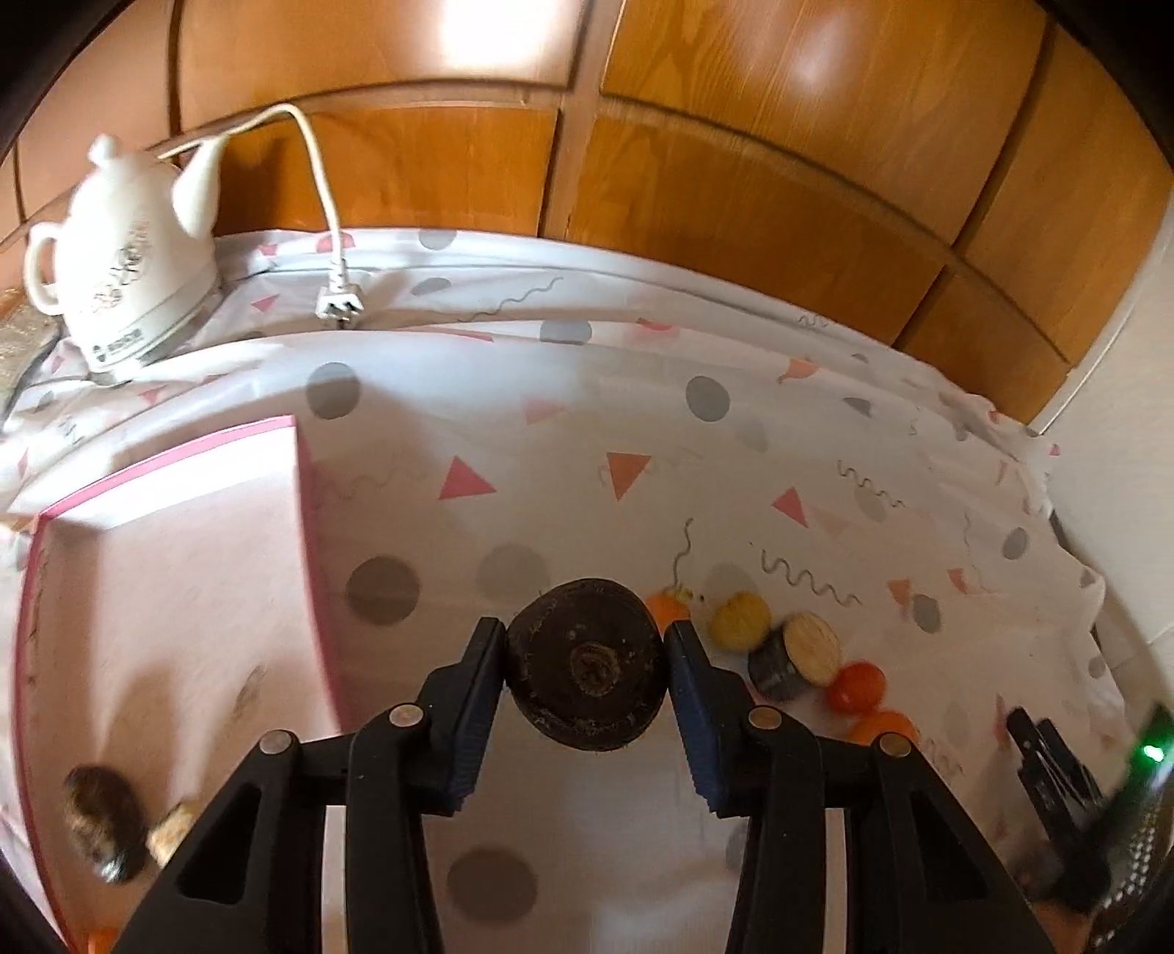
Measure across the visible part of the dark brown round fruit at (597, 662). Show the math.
Actual size ≈ 3.7 cm
Opposite edges: (516, 703), (657, 632)
Size in the image = √((657 - 516)² + (703 - 632)²) = 158 px
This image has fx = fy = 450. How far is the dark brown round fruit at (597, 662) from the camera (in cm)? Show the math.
Depth = focal length × actual size / size in the image = 450 × 3.7 / 158 = 10.5 cm
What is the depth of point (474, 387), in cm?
23.2
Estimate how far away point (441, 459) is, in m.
0.21
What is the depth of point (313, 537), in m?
0.16
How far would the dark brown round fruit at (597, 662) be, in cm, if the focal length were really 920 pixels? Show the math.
Depth = focal length × actual size / size in the image = 920 × 3.7 / 158 = 21.5 cm
